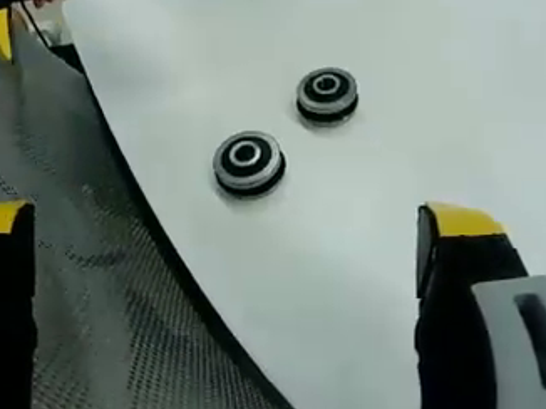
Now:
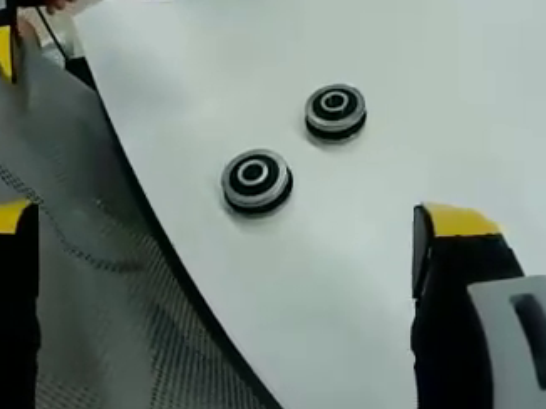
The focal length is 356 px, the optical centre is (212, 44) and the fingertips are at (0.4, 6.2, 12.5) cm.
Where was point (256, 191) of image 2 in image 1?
[249, 172]
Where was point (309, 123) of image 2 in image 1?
[300, 105]
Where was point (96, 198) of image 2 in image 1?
[84, 185]
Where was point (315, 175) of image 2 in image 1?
[307, 157]
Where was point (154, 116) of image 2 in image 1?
[143, 100]
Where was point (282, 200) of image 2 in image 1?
[274, 181]
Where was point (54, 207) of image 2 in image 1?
[42, 192]
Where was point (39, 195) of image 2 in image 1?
[30, 191]
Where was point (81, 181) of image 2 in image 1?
[69, 169]
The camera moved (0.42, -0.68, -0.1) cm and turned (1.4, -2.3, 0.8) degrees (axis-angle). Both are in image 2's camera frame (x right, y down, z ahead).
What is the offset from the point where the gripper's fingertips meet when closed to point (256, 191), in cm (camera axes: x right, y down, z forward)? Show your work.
Match in image 1: (249, 172)
Lens distortion: too large to triangulate
Estimated depth ≈ 19.6 cm
Right of the camera ≈ 2.6 cm
Down from the camera ≈ 8.6 cm
From the fingertips = (right, down, depth) - fingertips = (2.6, 8.6, 19.6) - (0.4, 6.2, 12.5) = (2.2, 2.4, 7.1) cm
Would the fingertips close on that exact spot? no
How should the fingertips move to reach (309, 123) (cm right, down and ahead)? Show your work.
Match in image 1: (300, 105)
Lens distortion: small
Without the rotation = (300, 105) rotated by (-1.4, 2.3, -0.8) degrees = (317, 113)
Disparity in y = 113 - 123 = -10 px
Pixels from centre = 113 - 44 = 69 px
Depth = (focal length × move down - pixels from centre × move ahead) / disparity = (356 × (-0.68) - 69 × (-0.1)) / (-10) = (-242.08 - (-6.9)) / (-10) = -235.18 / (-10) = 23.5 cm
Right of the camera ≈ 6.6 cm
Down from the camera ≈ 5.4 cm
From the fingertips = (right, down, depth) - fingertips = (6.6, 5.4, 23.5) - (0.4, 6.2, 12.5) = (6.2, -0.8, 11.0) cm
Would the fingertips close on that exact spot? no
